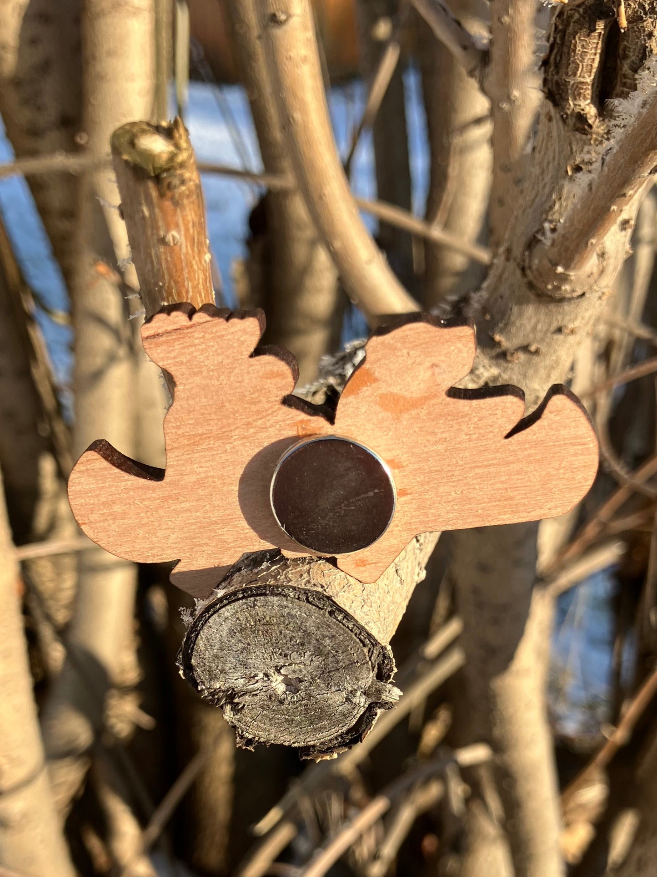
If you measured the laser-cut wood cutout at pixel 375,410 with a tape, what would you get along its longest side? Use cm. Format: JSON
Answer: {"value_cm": 8.2}
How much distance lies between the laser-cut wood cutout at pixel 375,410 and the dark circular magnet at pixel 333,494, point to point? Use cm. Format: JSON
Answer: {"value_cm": 1.5}
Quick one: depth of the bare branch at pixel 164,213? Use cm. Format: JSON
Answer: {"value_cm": 15.4}
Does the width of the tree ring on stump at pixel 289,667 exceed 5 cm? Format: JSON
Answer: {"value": false}
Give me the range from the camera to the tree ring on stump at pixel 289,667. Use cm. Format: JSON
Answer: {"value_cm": 16.3}
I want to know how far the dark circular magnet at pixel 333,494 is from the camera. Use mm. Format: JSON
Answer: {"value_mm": 153}
